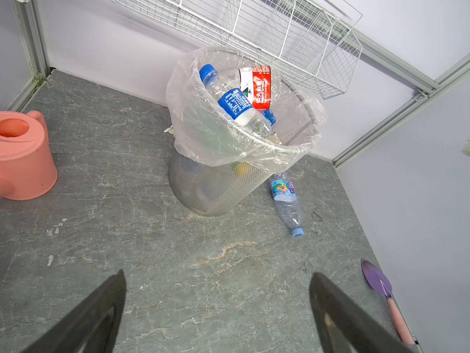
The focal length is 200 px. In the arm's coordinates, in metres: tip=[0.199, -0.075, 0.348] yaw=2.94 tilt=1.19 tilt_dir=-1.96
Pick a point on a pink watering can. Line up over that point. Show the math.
Pink watering can: at (4, 138)
Going straight down, the gripper lands at: (129, 328)
Gap right in the picture ≈ -0.247 m
Gap up in the picture ≈ 0.209 m
Picture right, in the arm's axes = (cos(yaw), sin(yaw)) = (cos(2.94), sin(2.94)) = (-0.980, 0.200)
Picture up, in the arm's axes = (-sin(yaw), cos(yaw)) = (-0.200, -0.980)
Move = gap right · picture right + gap up · picture up = -0.247 · (-0.980, 0.200) + 0.209 · (-0.200, -0.980) = (0.200, -0.254) m
Goal = tip + move = (0.199, -0.075) + (0.200, -0.254) = (0.399, -0.329) m
Length of the move = √(0.200² + (-0.254)²) = 0.323 m
Lined up to begin with (within 0.02 m)? 0.323 ≥ 0.02, so no
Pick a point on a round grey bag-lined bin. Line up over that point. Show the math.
Round grey bag-lined bin: at (208, 188)
Going straight down, the gripper lands at: (129, 328)
Gap right in the picture ≈ 0.092 m
Gap up in the picture ≈ 0.221 m
Picture right, in the arm's axes = (cos(yaw), sin(yaw)) = (cos(2.94), sin(2.94)) = (-0.980, 0.200)
Picture up, in the arm's axes = (-sin(yaw), cos(yaw)) = (-0.200, -0.980)
Move = gap right · picture right + gap up · picture up = 0.092 · (-0.980, 0.200) + 0.221 · (-0.200, -0.980) = (-0.134, -0.198) m
Goal = tip + move = (0.199, -0.075) + (-0.134, -0.198) = (0.065, -0.273) m
Length of the move = √((-0.134)² + (-0.198)²) = 0.239 m
Lined up to begin with (within 0.02 m)? 0.239 ≥ 0.02, so no
